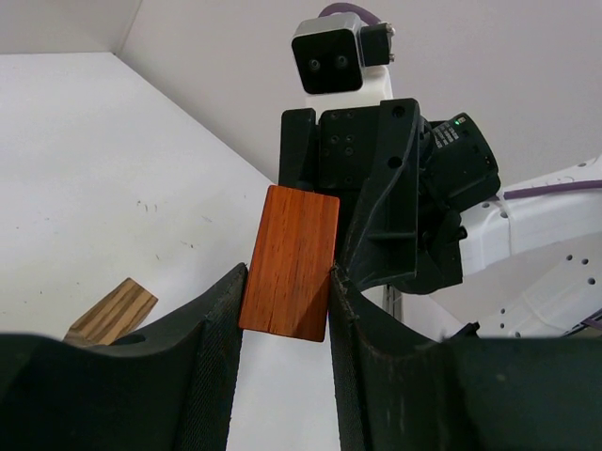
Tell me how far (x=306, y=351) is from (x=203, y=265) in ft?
0.565

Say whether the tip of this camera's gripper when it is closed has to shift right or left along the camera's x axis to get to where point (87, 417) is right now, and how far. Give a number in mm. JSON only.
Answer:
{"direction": "left", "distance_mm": 20}

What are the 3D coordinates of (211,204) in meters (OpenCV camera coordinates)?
(-0.137, -0.037, 0.566)

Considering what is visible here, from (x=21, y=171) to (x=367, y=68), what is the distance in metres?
0.383

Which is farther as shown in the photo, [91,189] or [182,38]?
[182,38]

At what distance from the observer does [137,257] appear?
414 millimetres

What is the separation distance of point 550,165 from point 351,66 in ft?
1.859

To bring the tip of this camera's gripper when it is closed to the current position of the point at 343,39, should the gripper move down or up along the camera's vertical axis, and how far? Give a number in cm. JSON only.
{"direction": "up", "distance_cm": 12.8}

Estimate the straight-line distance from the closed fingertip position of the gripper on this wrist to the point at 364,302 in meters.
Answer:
0.052

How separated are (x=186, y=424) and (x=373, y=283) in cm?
12.1

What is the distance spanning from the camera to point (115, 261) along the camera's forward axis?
0.392 metres

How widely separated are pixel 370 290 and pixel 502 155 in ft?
1.091

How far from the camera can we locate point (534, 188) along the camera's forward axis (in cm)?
31.2

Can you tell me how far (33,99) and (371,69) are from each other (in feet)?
1.549

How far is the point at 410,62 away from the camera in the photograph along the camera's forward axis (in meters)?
0.612

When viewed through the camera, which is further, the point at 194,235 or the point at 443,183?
the point at 194,235

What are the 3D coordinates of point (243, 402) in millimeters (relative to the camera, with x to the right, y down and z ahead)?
(-59, 178, 376)

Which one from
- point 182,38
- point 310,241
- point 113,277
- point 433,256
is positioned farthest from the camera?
point 182,38

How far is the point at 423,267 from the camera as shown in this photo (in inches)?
11.98

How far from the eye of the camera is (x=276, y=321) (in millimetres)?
128

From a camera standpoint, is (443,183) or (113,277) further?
(113,277)

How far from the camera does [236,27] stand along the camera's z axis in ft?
2.129

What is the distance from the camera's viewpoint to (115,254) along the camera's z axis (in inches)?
15.67

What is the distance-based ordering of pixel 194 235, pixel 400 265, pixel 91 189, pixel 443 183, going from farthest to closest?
pixel 194 235
pixel 91 189
pixel 443 183
pixel 400 265

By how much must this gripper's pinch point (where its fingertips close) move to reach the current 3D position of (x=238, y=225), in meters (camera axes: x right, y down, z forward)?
(-0.091, -0.022, 0.424)

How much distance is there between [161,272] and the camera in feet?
1.383

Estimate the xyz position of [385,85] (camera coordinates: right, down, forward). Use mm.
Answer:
(53, -91, 233)
